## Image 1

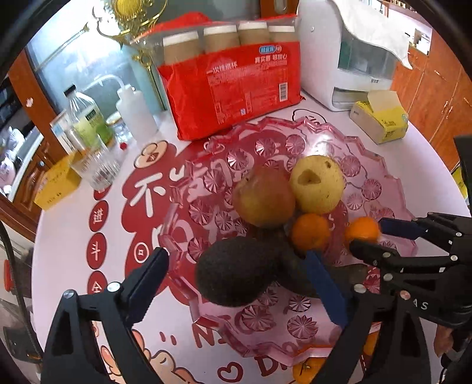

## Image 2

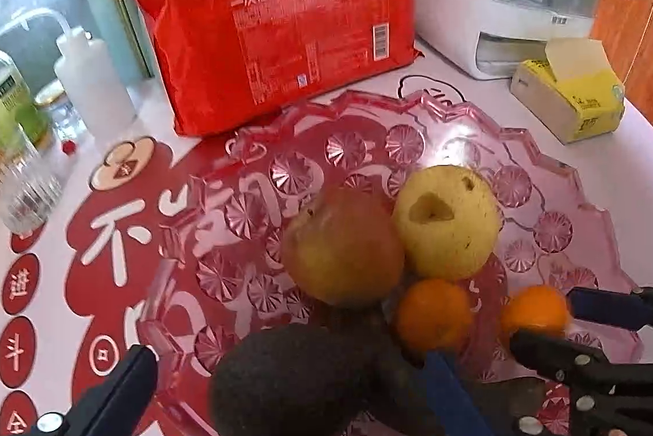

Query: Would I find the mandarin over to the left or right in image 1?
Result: right
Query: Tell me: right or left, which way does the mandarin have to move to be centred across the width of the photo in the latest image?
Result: left
